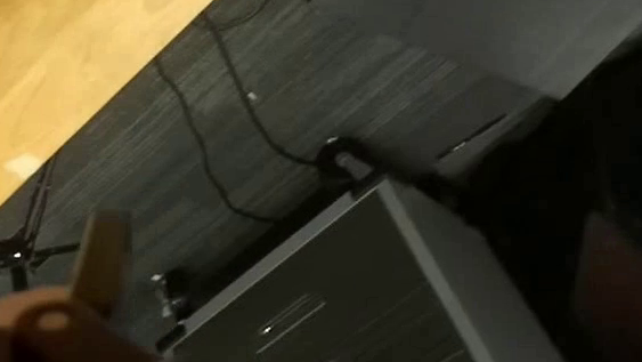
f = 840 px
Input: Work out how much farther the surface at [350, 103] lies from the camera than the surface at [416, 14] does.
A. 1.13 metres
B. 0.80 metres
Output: B
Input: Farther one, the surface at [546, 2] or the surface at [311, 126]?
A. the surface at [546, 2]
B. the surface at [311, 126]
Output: B
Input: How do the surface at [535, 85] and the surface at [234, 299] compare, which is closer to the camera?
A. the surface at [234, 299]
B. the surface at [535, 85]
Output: B
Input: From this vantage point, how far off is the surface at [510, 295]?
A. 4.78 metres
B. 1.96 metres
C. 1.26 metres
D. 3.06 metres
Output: B
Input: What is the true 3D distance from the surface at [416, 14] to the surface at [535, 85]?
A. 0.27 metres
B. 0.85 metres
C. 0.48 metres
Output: A
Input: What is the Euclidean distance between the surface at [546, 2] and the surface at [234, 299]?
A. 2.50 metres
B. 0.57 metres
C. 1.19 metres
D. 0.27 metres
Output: C
